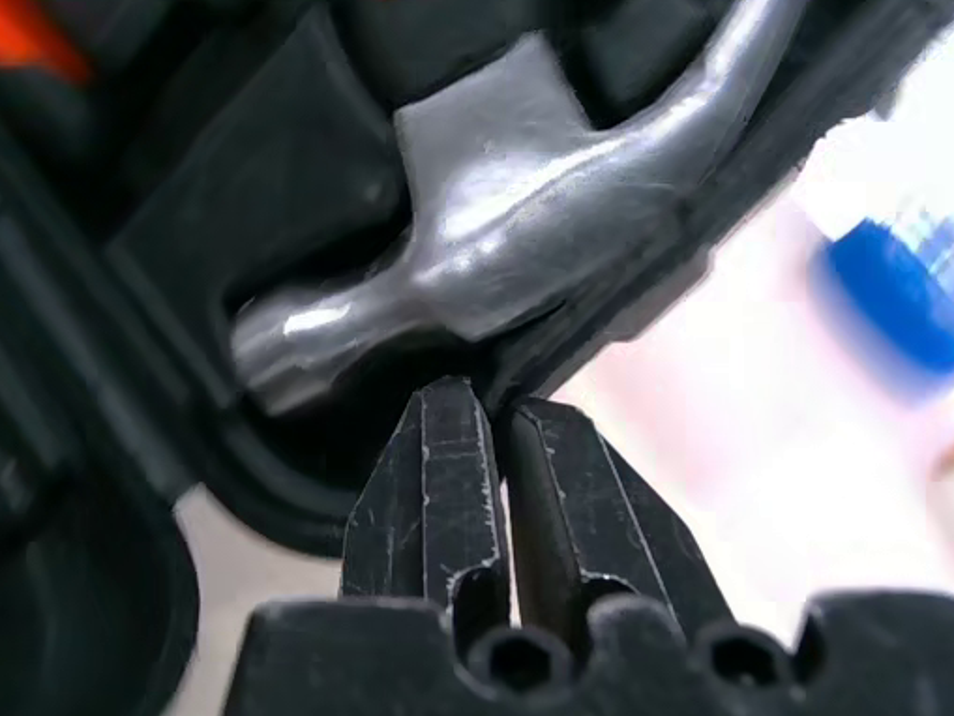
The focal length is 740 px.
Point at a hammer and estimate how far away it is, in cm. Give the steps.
Position in the image: (484, 240)
Edges: (480, 70), (597, 269)
Size in pixels = sqrt((597 - 480)**2 + (269 - 70)**2) = 231 px
Real size ~ 3.5 cm
Distance from the camera = focal length * real size / size in pixels = 740 * 3.5 / 231 = 11.2 cm
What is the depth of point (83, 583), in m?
0.124
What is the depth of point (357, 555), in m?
0.070
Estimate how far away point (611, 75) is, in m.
0.108
